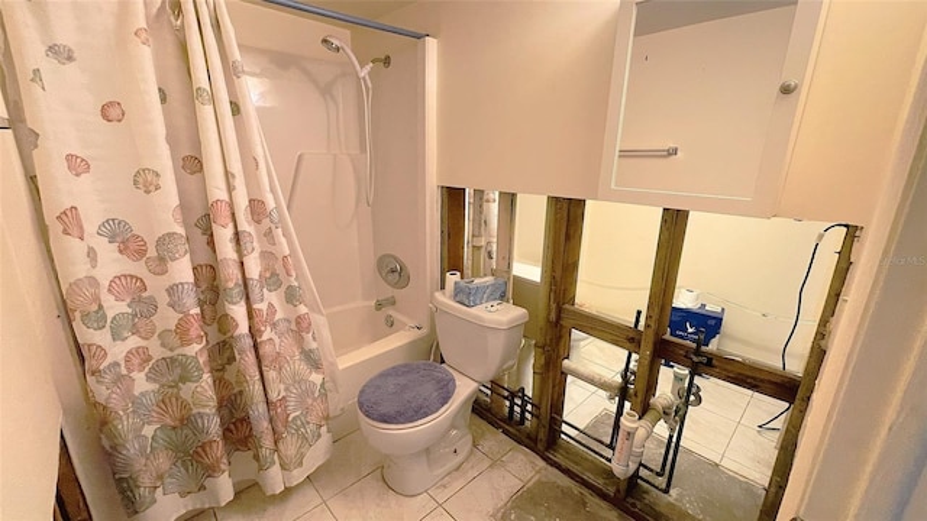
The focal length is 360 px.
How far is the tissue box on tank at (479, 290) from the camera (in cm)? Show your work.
Opposite edges: (452, 295), (506, 287)
True span ≈ 25.0 cm
Apparent span = √((506 − 452)² + (295 − 287)²) = 55 px
Distance = focal length × true span ÷ apparent span = 360 × 25.0 ÷ 55 = 163.6 cm
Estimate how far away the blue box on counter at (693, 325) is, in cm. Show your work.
Opposite edges: (668, 325), (722, 325)
True span ≈ 31.5 cm
Apparent span = 722 − 668 = 54 px
Distance = focal length × true span ÷ apparent span = 360 × 31.5 ÷ 54 = 210.0 cm
